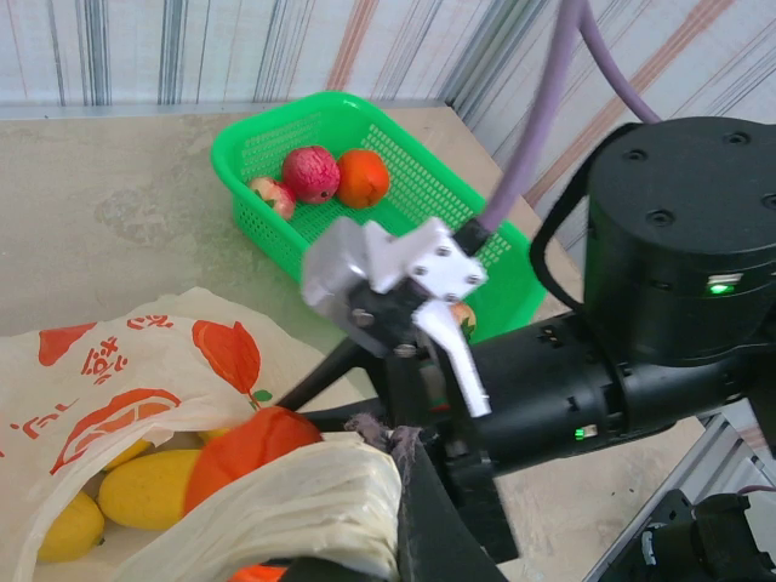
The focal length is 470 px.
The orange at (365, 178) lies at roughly 591 millimetres from the camera.
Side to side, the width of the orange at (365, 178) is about 65 millimetres.
